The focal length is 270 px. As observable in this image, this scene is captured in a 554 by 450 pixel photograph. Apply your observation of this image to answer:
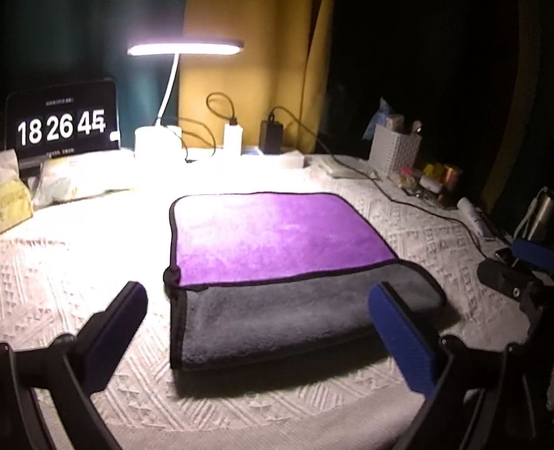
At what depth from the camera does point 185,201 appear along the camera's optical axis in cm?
38.9

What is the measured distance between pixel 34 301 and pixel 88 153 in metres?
0.304

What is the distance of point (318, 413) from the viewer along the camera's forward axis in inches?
6.87

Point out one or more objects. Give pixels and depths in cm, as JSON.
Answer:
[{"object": "clock display", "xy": [62, 129], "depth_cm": 35.7}, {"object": "worktop", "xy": [40, 277], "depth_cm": 20.7}, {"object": "lit desk lamp", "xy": [186, 48], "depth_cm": 27.9}, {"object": "towel", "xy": [284, 264], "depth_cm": 31.4}]

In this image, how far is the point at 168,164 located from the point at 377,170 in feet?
1.639

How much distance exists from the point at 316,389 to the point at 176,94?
1.825 ft

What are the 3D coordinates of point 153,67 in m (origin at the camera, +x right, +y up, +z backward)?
(-0.242, 0.314, -0.424)

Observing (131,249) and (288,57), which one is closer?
(131,249)

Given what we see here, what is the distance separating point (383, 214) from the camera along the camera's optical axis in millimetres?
460

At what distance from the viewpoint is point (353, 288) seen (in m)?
0.286

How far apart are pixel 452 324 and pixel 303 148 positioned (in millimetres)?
519

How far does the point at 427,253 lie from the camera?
37.5 centimetres

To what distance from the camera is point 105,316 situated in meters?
0.073

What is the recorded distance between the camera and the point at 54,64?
327mm

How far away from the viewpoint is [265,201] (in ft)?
1.403

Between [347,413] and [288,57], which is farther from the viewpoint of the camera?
[288,57]

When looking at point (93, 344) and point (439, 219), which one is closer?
point (93, 344)

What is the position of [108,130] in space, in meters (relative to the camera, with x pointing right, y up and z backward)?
(-0.323, 0.181, -0.418)
